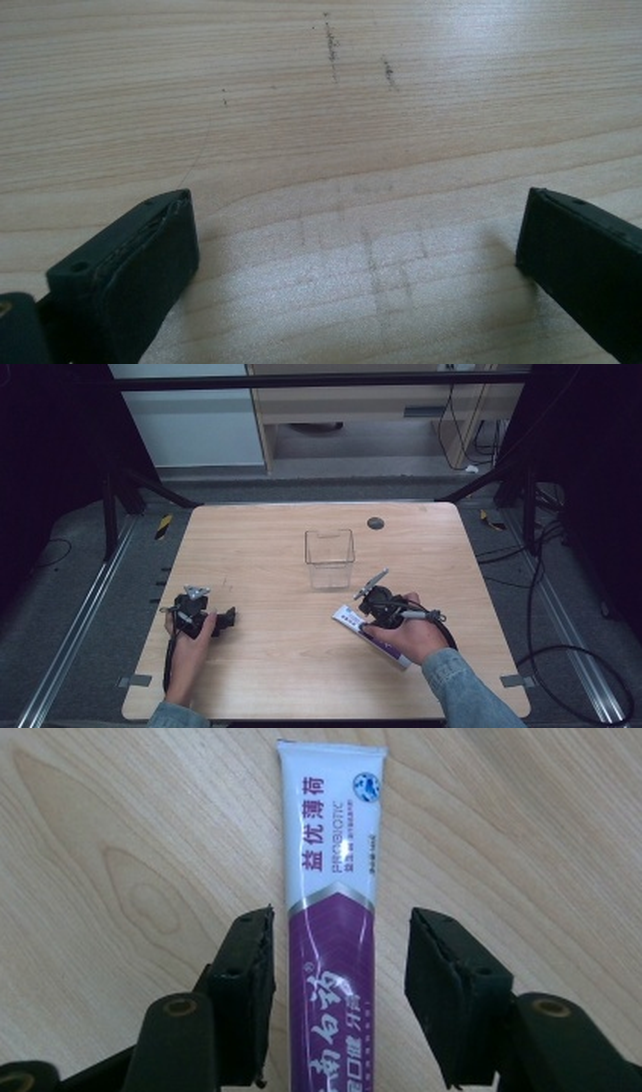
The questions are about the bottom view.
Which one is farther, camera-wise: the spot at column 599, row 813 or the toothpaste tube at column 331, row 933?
spot at column 599, row 813
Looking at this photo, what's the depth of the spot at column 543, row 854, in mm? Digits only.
178
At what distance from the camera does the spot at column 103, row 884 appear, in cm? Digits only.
15.9
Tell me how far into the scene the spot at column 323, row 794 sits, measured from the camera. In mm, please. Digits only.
157
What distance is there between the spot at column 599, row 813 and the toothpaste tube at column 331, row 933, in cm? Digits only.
13.7
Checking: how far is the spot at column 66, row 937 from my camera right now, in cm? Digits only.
15.5
